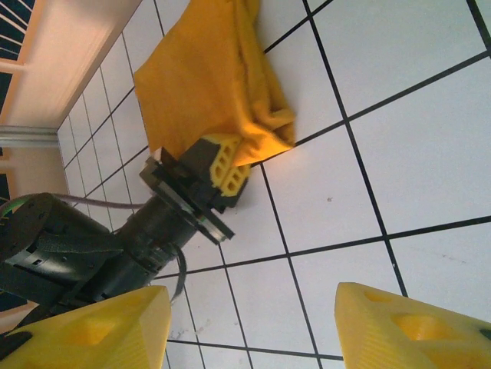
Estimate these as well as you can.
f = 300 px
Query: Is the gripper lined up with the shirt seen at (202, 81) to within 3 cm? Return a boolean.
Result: False
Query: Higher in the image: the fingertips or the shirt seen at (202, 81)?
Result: The shirt seen at (202, 81) is higher in the image.
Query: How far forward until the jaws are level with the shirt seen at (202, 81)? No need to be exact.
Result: 30 cm in the pointing direction.
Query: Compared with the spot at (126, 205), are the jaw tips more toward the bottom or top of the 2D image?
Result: The jaw tips are nearer the bottom of the 2D image than the spot at (126, 205).
